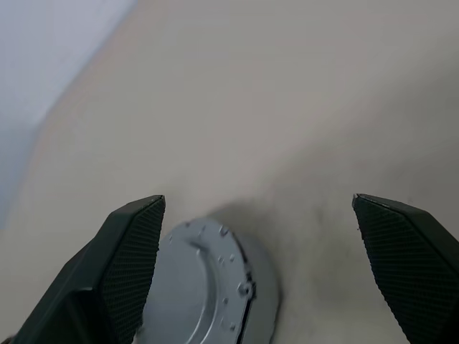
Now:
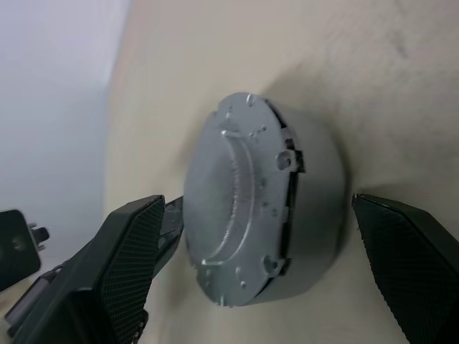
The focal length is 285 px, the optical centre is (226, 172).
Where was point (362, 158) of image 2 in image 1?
[289, 274]
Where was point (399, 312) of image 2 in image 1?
on the gripper
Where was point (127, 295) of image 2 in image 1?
on the gripper
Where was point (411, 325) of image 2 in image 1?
on the gripper
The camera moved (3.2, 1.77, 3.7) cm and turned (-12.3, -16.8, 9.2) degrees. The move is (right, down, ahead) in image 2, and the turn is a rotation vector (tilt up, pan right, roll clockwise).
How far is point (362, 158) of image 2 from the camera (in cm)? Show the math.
Same point in image 1: (289, 274)
Lens distortion: small
Corrected for the turn = (289, 274) rotated by (12.3, 16.8, -9.2) degrees = (392, 198)
Parallax in y = 198 - 158 = 40 px
Pixels from centre = 198 - 172 = 26 px
Depth = (focal length · move down - pixels from centre · move ahead) / parallax = (285 · 1.77 - 26 · 3.7) / 40 = (504.45 - 96.2) / 40 = 408.25 / 40 = 10.2 cm
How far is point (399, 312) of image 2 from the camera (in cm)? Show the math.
Same point in image 1: it moves with the camera, so can't triangulate
Depth by eye ≈ 7.3 cm
